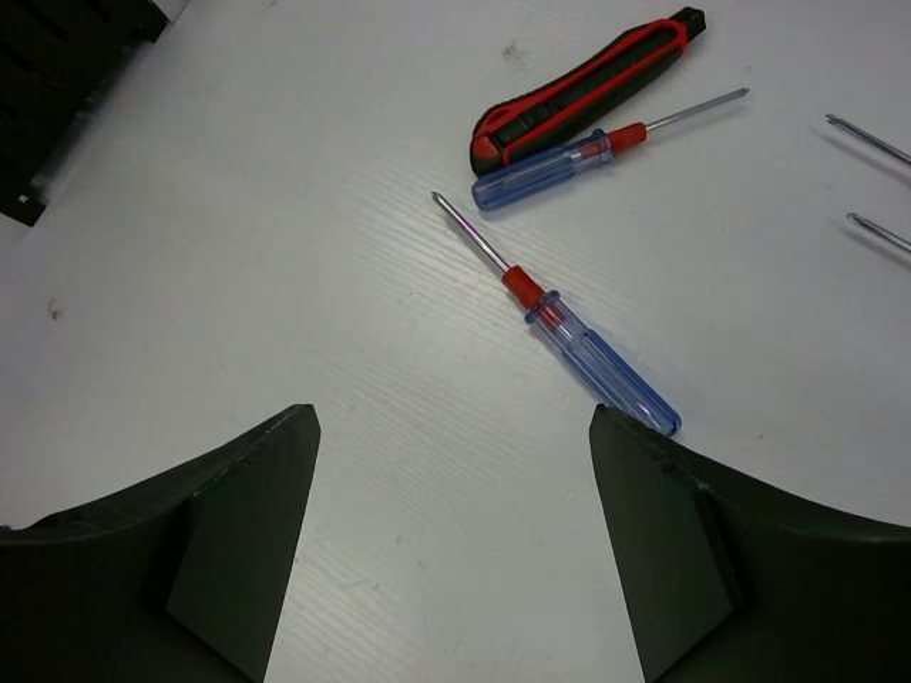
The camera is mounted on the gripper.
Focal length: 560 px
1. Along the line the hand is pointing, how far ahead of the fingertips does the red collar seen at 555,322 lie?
The axial distance from the jaws to the red collar seen at 555,322 is 4.6 in.
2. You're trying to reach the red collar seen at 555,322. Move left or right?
The red collar seen at 555,322 is positioned to the gripper's right.
